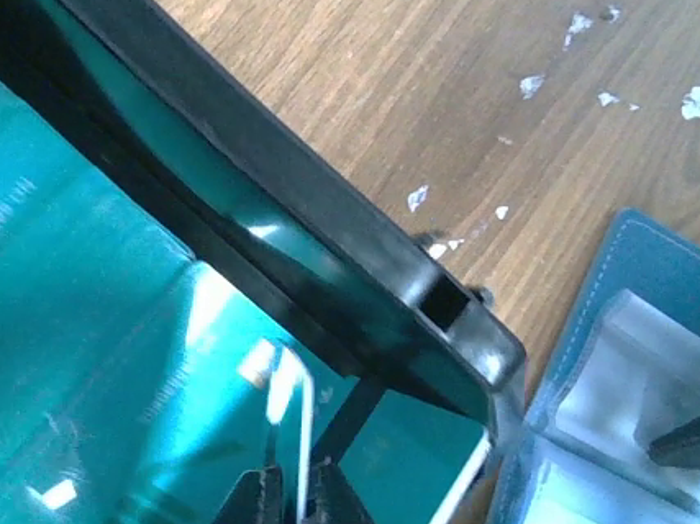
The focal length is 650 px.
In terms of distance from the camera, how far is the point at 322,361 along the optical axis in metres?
0.17

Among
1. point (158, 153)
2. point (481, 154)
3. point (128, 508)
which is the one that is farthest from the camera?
point (481, 154)

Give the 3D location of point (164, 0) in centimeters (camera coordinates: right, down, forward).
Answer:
(-4.8, -6.8, 16.4)

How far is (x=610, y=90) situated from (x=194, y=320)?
0.470ft

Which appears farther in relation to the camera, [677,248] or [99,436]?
[677,248]

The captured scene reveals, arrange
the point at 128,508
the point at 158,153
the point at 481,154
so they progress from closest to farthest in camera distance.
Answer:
the point at 158,153
the point at 128,508
the point at 481,154

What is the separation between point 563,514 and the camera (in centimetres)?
17.9

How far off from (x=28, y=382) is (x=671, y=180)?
196 millimetres

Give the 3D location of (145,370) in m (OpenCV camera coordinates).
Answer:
(-0.050, 0.026, 0.152)

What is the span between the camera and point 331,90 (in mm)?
178

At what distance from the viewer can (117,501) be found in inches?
5.87

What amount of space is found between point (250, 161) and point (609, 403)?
0.15m

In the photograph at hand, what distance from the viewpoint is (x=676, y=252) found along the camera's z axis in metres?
0.21

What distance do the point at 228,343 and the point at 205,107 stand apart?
7.6cm

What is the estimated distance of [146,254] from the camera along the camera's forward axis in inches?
5.98

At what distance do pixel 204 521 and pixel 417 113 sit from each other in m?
0.12

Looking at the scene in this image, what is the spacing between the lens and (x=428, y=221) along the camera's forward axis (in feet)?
0.61

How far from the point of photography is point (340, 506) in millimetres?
77

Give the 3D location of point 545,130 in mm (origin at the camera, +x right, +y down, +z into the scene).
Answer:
(57, -39, 198)

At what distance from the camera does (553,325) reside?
19.9 cm

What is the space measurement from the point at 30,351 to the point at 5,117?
5.5 cm

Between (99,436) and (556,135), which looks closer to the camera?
(99,436)

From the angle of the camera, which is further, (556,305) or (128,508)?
(556,305)
